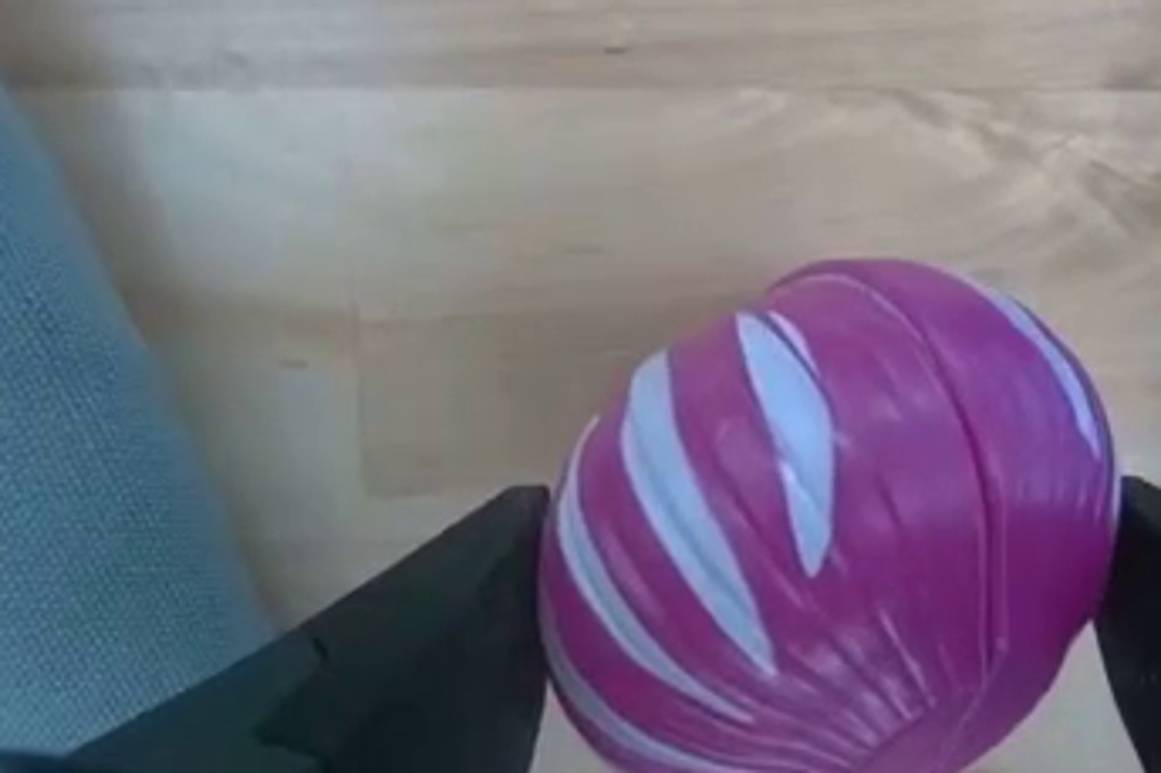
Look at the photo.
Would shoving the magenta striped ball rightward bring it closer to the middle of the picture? no
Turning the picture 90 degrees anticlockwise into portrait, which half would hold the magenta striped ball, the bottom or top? top
